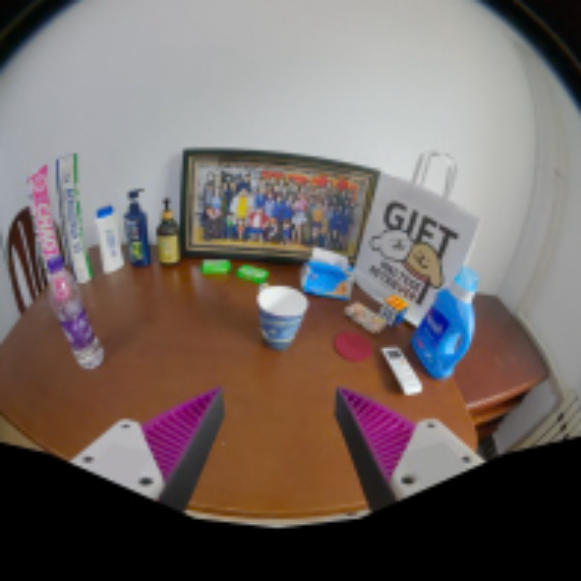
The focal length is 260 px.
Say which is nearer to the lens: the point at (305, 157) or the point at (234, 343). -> The point at (234, 343).
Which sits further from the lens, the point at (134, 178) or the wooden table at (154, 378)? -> The point at (134, 178).
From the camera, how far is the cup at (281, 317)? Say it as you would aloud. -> Four hundred forty-nine millimetres.
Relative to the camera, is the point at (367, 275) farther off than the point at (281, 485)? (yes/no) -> Yes.
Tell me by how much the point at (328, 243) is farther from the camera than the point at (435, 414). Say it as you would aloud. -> Four hundred two millimetres.
